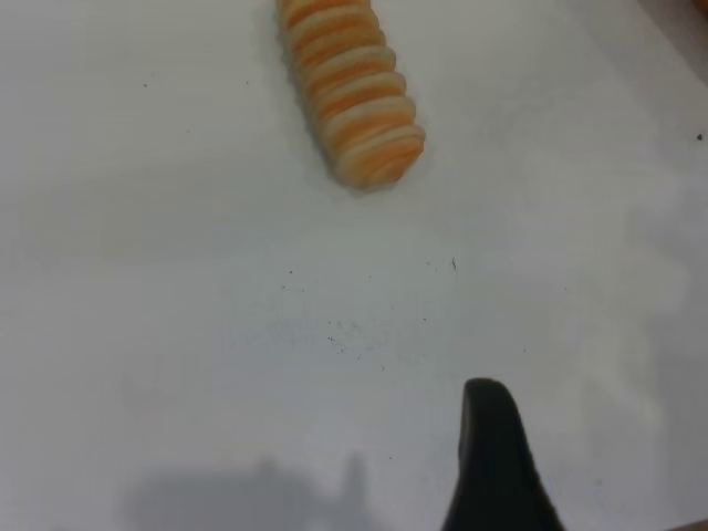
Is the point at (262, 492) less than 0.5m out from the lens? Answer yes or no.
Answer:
yes
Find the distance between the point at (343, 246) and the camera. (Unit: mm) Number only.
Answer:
418
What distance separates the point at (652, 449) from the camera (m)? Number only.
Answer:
0.411
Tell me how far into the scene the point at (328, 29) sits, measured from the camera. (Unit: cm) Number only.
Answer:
41.7
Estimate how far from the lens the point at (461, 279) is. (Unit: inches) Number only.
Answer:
16.7
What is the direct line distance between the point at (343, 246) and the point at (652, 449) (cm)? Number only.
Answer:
22.3
